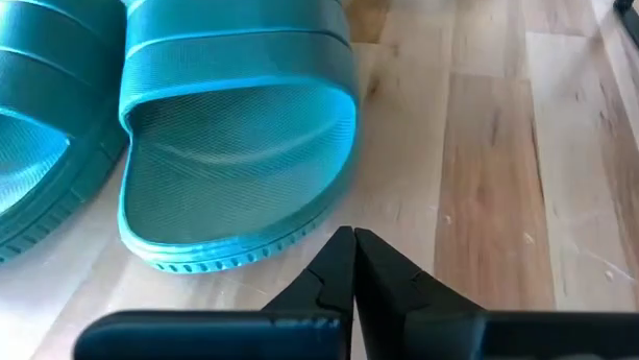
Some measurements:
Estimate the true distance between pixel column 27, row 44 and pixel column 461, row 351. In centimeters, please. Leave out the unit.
20.0
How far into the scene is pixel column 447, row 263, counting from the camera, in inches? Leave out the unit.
5.2
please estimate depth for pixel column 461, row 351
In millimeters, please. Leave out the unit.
40
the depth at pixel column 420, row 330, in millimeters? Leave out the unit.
52
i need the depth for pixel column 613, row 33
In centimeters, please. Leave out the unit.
20.8
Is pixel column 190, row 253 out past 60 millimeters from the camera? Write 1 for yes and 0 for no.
1
